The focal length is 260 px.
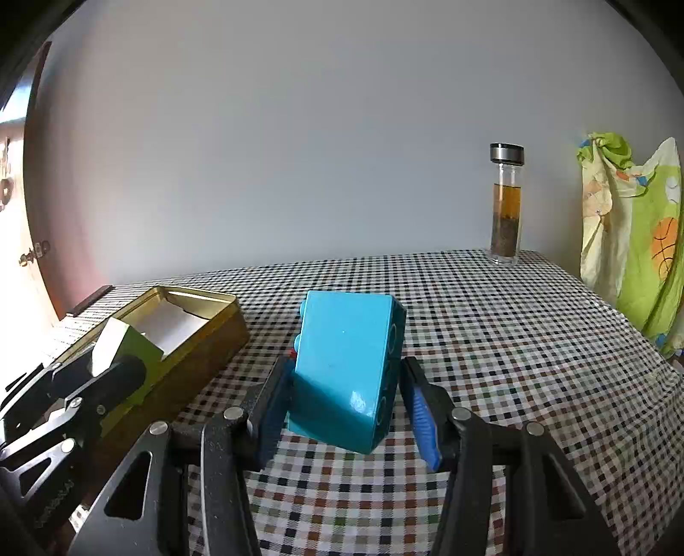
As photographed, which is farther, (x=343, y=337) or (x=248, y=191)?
(x=248, y=191)

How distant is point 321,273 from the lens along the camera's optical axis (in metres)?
0.44

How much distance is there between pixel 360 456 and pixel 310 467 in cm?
3.5

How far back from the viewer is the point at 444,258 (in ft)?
1.49

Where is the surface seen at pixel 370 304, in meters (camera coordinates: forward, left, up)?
(0.100, -0.010, -0.004)

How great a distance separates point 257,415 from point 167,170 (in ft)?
1.91

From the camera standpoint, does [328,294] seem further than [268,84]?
No

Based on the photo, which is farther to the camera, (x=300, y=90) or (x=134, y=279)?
(x=134, y=279)

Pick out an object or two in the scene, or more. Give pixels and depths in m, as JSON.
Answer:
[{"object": "green brick", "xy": [128, 346], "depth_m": 0.101}, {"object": "light blue brick", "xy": [346, 372], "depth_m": 0.097}, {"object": "tin", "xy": [193, 342], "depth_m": 0.206}]

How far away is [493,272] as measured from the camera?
38.4 cm

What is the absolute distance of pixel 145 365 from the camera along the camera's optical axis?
111mm

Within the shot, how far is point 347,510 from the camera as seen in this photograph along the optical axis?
4.64 inches

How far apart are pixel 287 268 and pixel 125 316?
0.30 metres

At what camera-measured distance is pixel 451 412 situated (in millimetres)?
75

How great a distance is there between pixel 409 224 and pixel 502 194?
0.599ft

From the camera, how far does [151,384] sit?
0.524 feet

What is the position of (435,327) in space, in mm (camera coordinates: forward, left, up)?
(277, -99, -36)

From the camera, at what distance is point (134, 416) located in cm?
14.0
